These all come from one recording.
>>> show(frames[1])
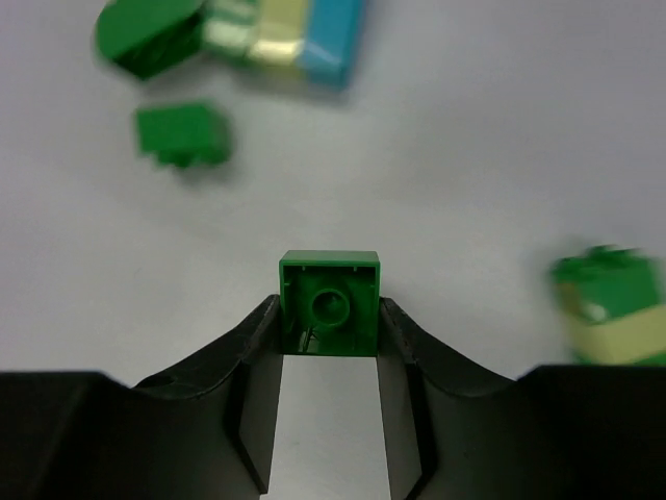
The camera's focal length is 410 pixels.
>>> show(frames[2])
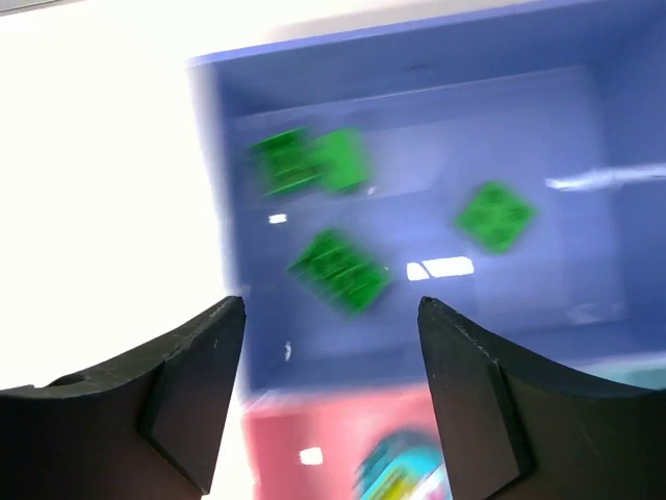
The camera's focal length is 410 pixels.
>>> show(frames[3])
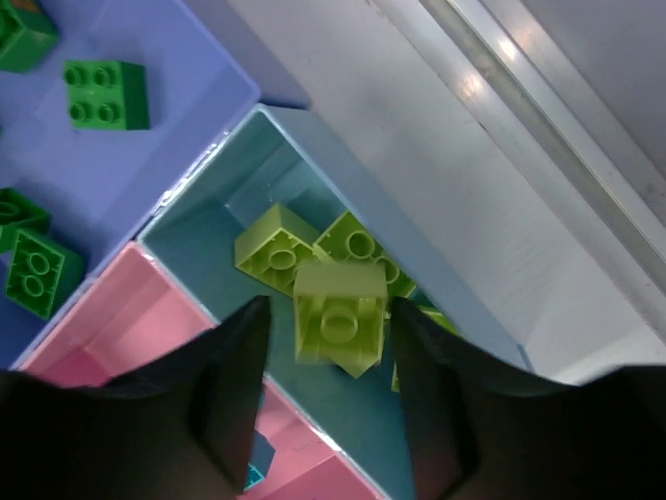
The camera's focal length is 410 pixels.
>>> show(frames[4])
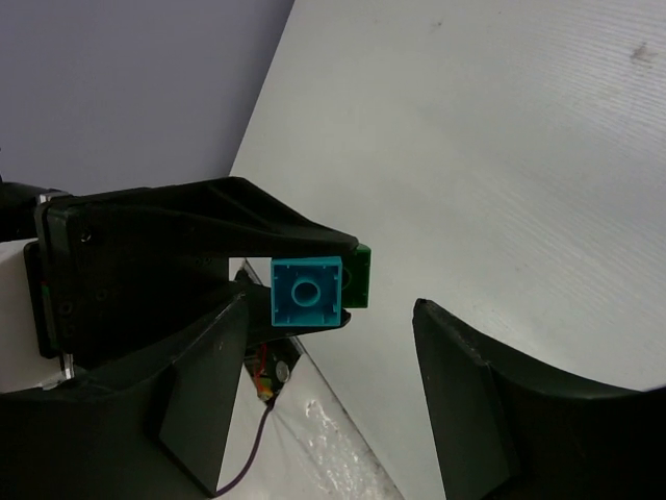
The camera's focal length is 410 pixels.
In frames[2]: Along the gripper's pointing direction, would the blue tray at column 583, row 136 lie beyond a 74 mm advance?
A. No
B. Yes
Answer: B. Yes
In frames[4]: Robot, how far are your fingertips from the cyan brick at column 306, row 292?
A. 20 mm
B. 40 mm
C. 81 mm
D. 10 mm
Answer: B. 40 mm
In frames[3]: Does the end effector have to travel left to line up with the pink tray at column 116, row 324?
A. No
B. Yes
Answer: B. Yes
